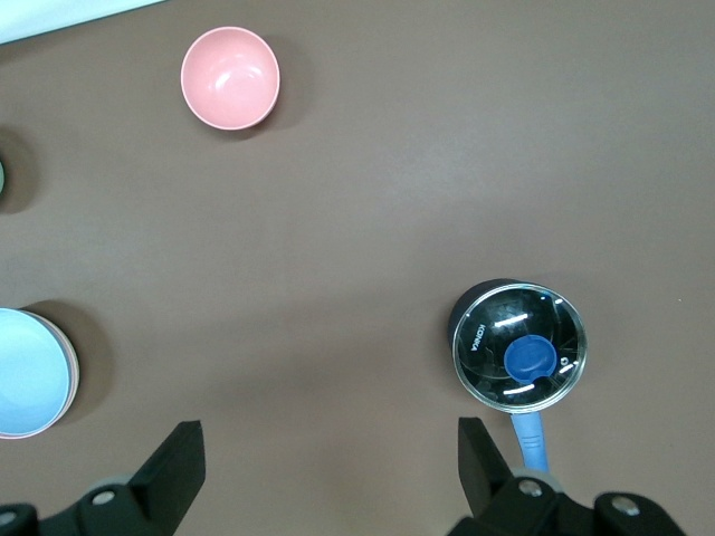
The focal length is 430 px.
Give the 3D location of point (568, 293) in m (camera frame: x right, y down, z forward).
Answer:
(0.306, 0.034, 0.634)

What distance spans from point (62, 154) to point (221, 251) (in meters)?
0.291

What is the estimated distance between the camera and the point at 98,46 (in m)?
0.638

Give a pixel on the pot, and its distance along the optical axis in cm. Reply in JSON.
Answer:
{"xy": [516, 341], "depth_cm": 53.8}

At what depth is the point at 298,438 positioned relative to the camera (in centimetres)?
67.4

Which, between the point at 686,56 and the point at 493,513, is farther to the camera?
the point at 686,56

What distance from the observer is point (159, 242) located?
66.6 cm

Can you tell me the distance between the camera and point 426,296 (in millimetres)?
648

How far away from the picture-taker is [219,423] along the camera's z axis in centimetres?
68.2

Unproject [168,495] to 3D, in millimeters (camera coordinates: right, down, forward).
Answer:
(-55, 64, 122)

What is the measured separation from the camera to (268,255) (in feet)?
2.155

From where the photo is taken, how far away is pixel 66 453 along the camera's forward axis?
0.704 metres

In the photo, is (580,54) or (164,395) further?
(164,395)

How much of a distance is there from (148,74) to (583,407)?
2.701ft

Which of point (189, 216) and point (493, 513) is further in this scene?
point (189, 216)

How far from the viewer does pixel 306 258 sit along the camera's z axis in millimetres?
653

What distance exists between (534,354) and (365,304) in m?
0.245

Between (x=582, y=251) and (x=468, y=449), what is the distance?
0.577 meters
